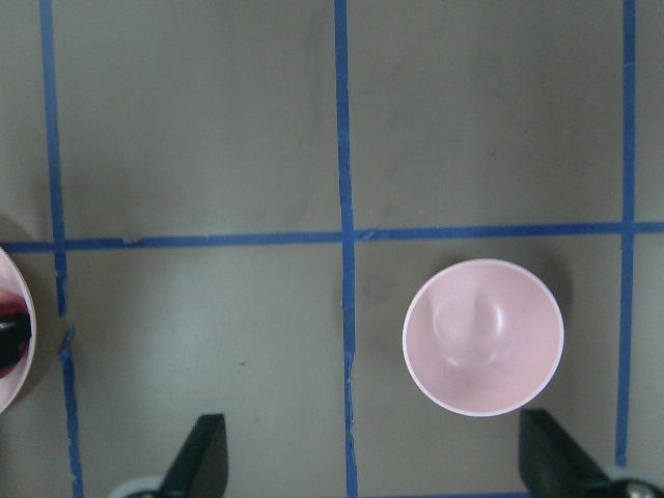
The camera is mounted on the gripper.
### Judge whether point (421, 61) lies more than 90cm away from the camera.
No

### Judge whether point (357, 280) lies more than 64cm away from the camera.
No

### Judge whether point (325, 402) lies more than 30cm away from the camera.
Yes

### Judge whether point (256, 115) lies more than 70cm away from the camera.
No

